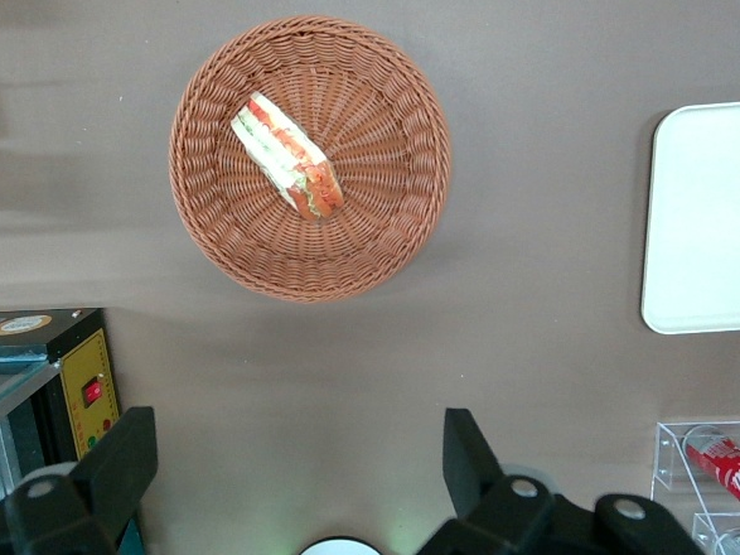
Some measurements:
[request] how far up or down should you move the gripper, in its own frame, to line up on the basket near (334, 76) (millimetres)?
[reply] 186mm up.
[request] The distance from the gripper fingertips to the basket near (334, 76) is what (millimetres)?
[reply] 439mm.
